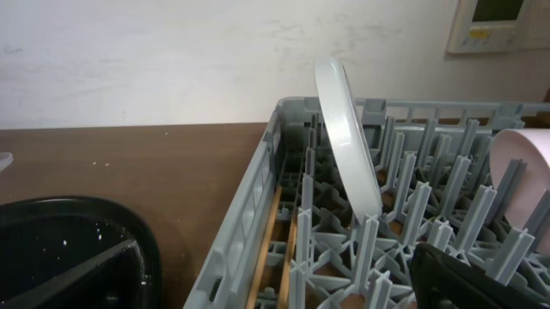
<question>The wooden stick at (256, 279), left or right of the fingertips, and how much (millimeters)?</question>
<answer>15 millimeters left</answer>
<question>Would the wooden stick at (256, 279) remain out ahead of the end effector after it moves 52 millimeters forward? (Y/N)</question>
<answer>Y</answer>
